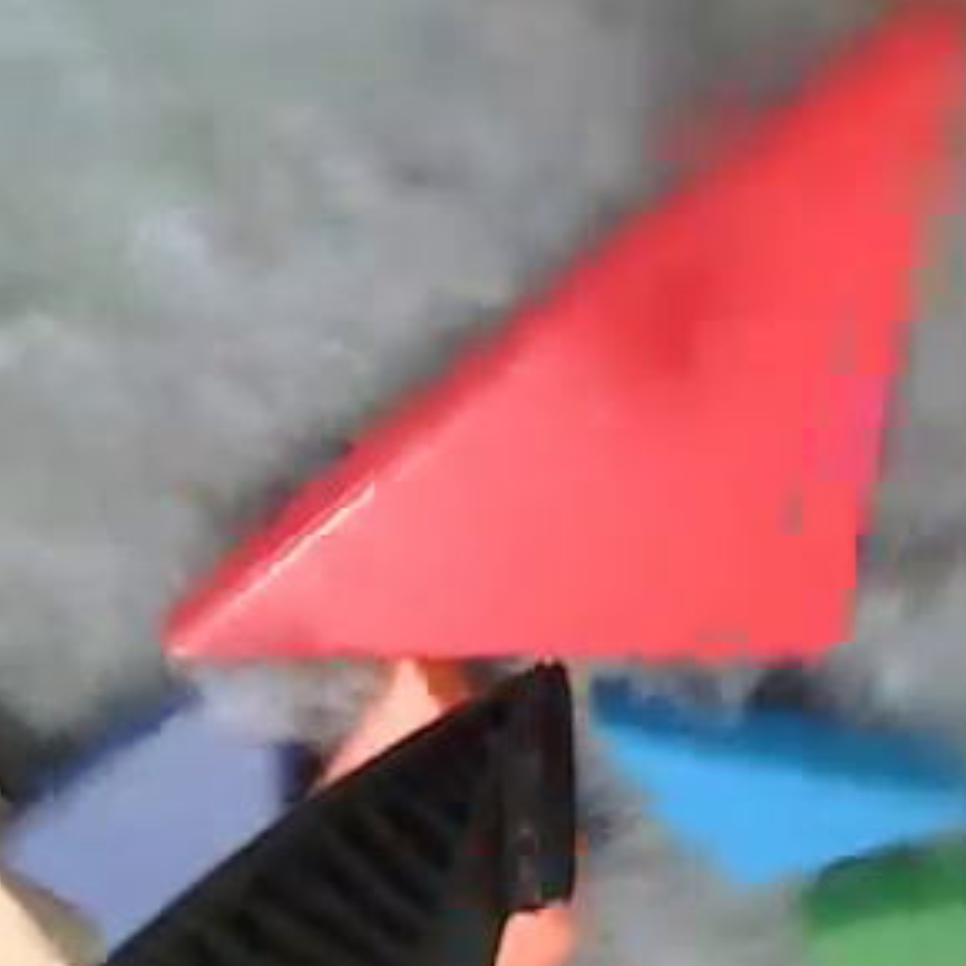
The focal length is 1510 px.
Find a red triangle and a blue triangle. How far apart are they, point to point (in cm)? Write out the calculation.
Red triangle: pixel (636, 472), depth ≈ 14.7 cm
Blue triangle: pixel (780, 797), depth ≈ 17.0 cm
Difference in the image plane ≈ 4.0 cm
Depth difference = 17.0 - 14.7 = 2.3 cm
Straight-line distance = sqrt(difference in the image plane^2 + depth difference^2) = sqrt(4.0^2 + 2.3^2) = 4.6 cm
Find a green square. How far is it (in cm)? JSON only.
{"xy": [964, 957], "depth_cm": 18.9}
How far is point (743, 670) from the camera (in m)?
0.167
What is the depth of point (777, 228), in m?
0.130
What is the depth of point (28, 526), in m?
0.158
